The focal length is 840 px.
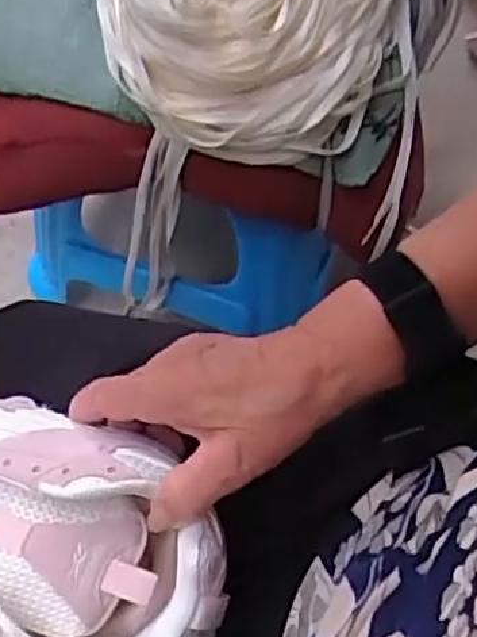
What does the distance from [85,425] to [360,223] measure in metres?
0.357

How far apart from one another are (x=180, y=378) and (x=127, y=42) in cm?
33.2

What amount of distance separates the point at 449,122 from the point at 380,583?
0.921 meters

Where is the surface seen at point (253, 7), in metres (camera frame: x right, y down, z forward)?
(0.008, -0.211, 0.614)

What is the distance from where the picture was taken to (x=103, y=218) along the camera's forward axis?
30.46 inches

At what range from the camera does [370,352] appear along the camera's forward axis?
1.217ft

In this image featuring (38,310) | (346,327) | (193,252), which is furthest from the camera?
(193,252)

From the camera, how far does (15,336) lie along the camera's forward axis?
0.530m

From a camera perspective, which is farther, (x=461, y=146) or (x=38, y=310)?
(x=461, y=146)

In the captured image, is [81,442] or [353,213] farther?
[353,213]

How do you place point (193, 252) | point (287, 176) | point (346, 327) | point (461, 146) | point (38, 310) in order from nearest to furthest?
point (346, 327) < point (38, 310) < point (287, 176) < point (193, 252) < point (461, 146)

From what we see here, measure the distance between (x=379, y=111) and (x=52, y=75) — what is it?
245 mm

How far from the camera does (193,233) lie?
916mm

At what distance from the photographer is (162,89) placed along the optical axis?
24.16 inches

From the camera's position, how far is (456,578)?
299 millimetres

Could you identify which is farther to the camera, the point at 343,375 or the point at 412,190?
the point at 412,190

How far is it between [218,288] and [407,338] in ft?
1.432

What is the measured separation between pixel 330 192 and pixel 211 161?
9.7 centimetres

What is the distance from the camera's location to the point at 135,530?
15.11 inches

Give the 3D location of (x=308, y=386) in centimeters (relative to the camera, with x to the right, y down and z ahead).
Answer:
(3.1, 3.1, 37.1)

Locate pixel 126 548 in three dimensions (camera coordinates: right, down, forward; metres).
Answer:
(-0.052, 0.107, 0.376)

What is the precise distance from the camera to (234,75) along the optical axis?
60.3 cm

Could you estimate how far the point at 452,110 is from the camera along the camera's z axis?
3.801 feet
